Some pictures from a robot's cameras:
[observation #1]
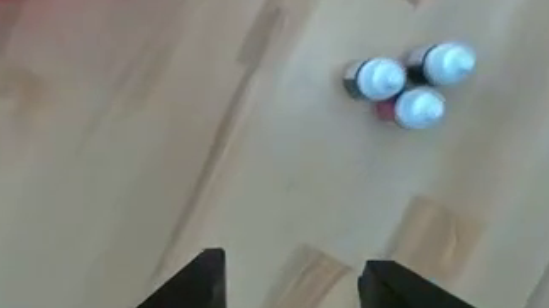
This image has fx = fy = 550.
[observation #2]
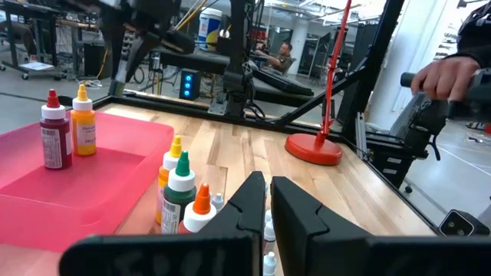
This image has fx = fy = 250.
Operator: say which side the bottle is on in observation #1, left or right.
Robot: right
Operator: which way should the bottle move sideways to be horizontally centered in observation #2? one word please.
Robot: right
